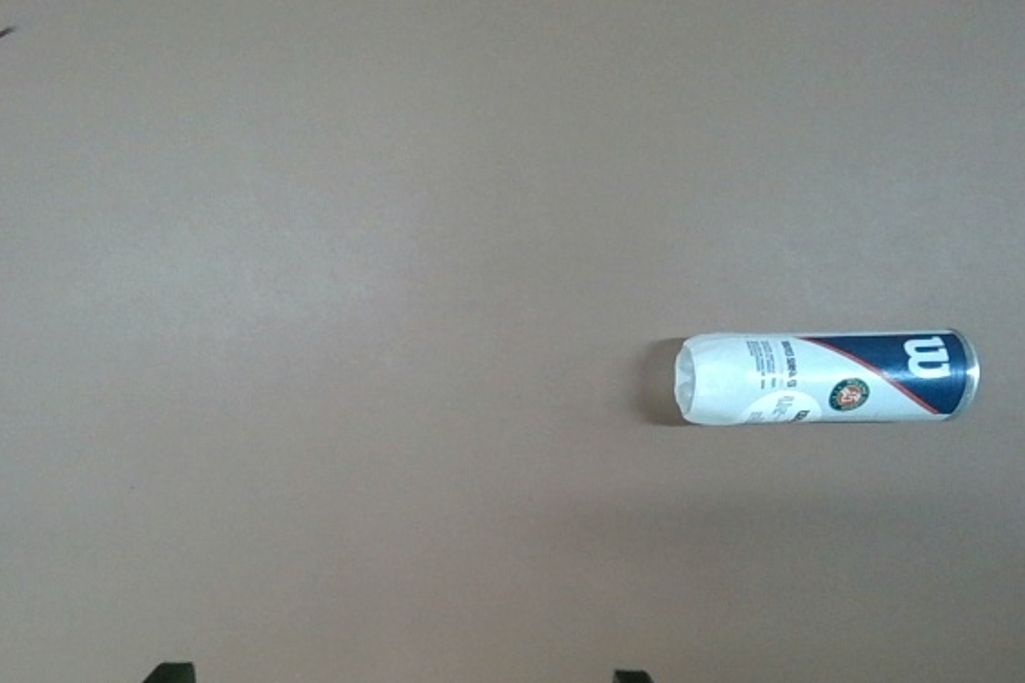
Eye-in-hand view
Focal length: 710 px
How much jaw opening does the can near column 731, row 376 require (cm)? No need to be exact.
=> 7cm wide.
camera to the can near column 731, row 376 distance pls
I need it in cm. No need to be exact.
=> Estimated at 55cm.
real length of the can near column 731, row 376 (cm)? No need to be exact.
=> I'd put the can near column 731, row 376 at 22cm.
